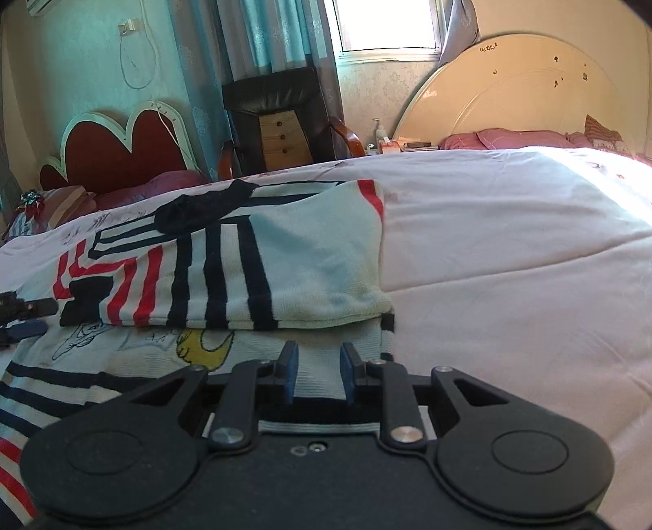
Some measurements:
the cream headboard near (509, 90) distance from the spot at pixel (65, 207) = 253.7 cm
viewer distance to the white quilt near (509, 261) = 23.0 cm
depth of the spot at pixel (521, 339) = 17.5 cm
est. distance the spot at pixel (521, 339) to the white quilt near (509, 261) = 8.4 cm
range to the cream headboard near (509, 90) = 118.5 cm
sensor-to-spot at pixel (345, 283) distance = 24.2 cm
